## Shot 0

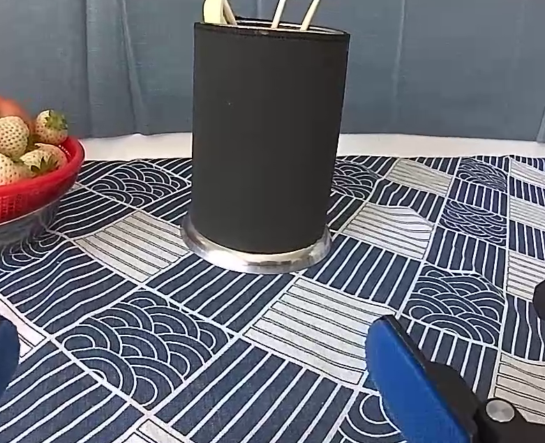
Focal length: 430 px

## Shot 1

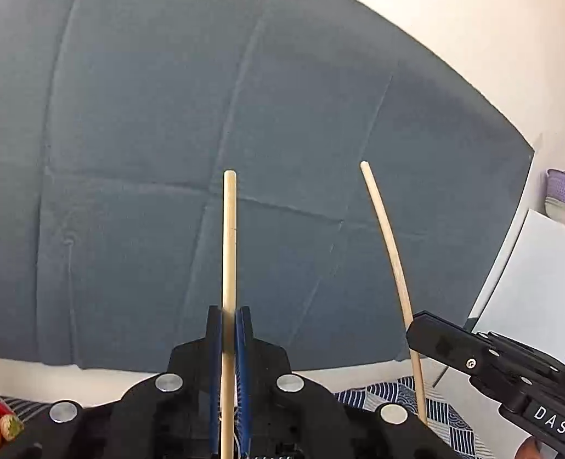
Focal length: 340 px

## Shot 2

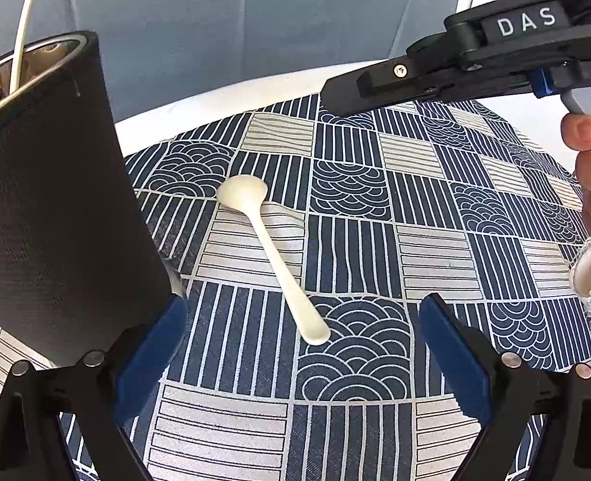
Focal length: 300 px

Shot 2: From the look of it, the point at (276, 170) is 27.5cm from the camera.
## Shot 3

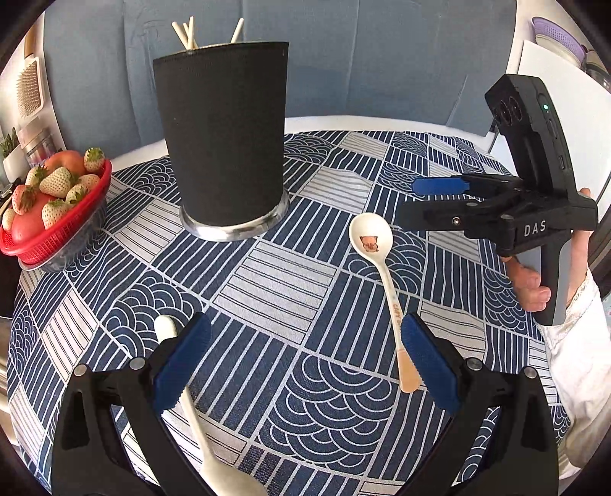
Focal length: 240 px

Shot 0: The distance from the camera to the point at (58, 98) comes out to 45.8cm.
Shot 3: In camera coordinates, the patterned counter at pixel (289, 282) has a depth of 18.1cm.
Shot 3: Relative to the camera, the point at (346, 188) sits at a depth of 26.8cm.
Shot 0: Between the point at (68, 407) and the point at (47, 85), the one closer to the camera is the point at (68, 407).
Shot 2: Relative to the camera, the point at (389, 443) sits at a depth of 14.0cm.
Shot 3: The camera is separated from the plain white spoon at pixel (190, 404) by 11.1cm.
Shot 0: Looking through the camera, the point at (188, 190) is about 39.7cm away.
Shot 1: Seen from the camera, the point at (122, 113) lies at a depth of 31.4cm.
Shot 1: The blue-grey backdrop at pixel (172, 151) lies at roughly 35.3cm from the camera.
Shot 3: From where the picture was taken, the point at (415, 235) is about 22.7cm away.
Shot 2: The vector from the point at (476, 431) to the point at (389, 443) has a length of 6.4cm.
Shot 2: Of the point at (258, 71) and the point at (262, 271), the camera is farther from the point at (258, 71).
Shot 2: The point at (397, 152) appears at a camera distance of 31.5cm.
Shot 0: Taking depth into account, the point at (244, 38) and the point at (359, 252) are 18.3cm apart.
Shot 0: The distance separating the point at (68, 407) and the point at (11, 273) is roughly 12.7cm.
